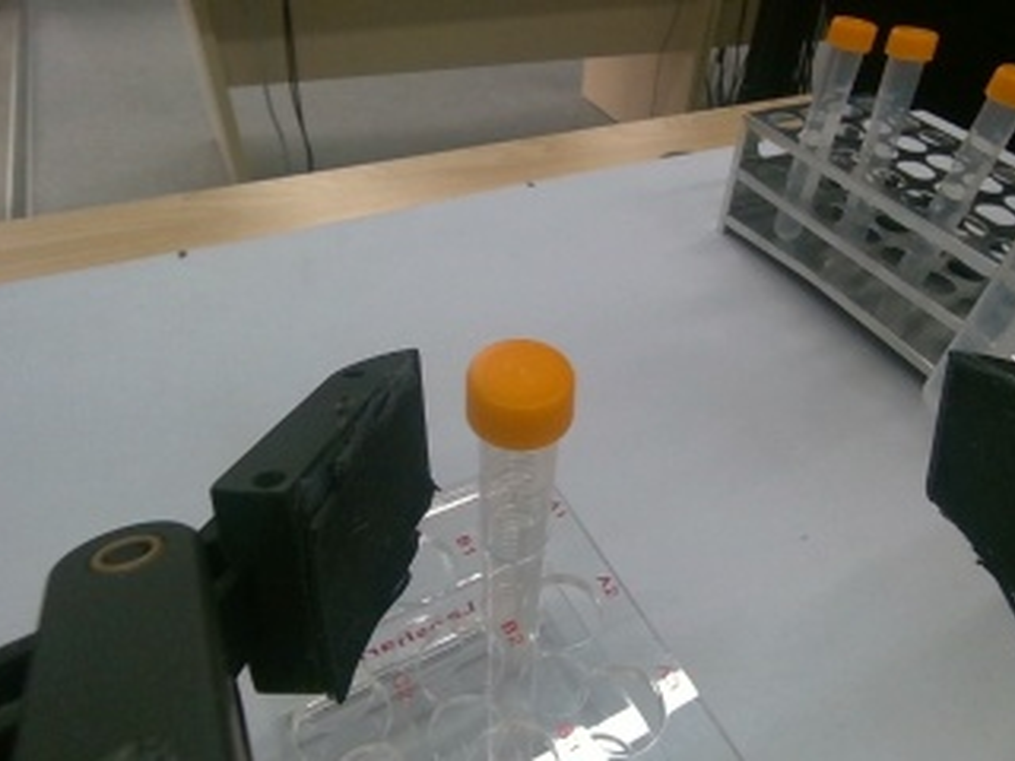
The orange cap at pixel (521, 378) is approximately 0.02m in width.
